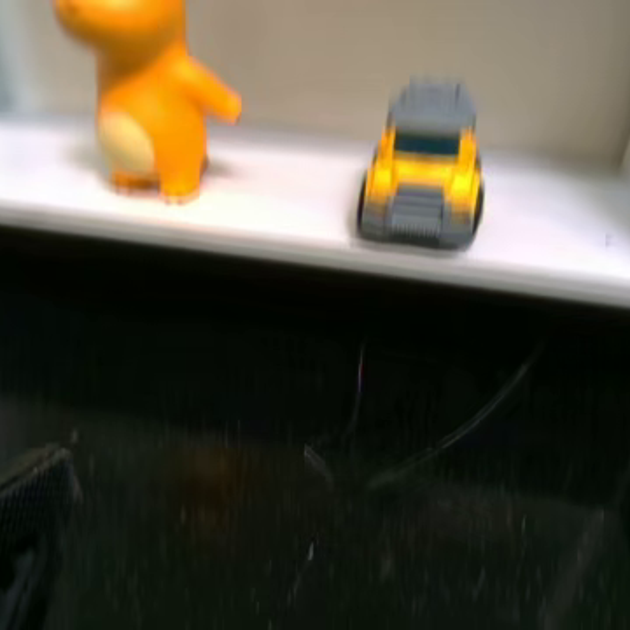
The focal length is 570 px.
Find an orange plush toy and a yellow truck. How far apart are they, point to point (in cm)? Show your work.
Orange plush toy: pixel (160, 90), depth ≈ 31.0 cm
Yellow truck: pixel (424, 186), depth ≈ 26.6 cm
Difference in the image plane ≈ 15.0 cm
Depth difference = 31.0 − 26.6 = 4.4 cm
Straight-line distance = √(difference in the image plane² + depth difference²) = √(15.0² + 4.4²) = 15.6 cm
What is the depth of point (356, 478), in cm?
29.0
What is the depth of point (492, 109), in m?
0.423
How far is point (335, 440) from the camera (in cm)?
31.1
